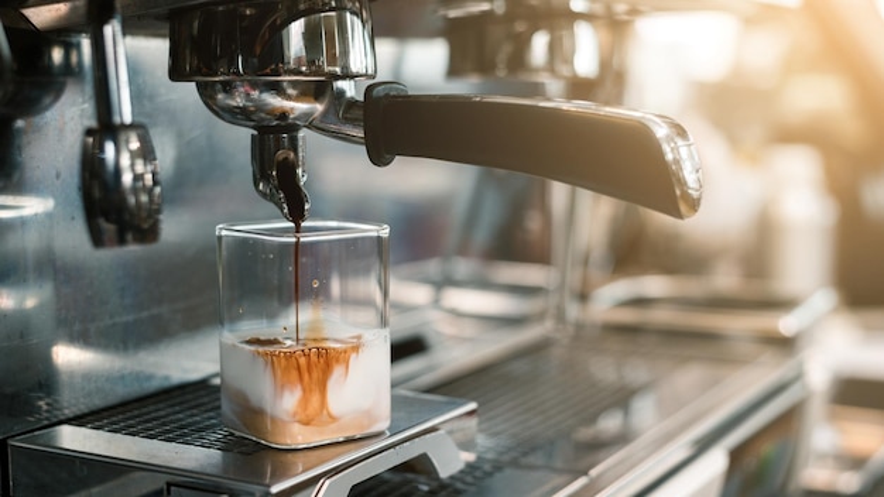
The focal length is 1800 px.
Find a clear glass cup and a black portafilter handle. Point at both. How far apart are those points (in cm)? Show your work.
Clear glass cup: at (304, 331), depth ≈ 70.8 cm
Black portafilter handle: at (542, 143), depth ≈ 64.4 cm
Offset across the image ≈ 11.4 cm
Depth offset = 70.8 - 64.4 = 6.4 cm
Straight-line distance = √(offset across the image² + depth offset²) = √(11.4² + 6.4²) = 13.1 cm
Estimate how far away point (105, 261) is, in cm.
76.4
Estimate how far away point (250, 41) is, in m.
0.659
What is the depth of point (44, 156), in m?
0.729
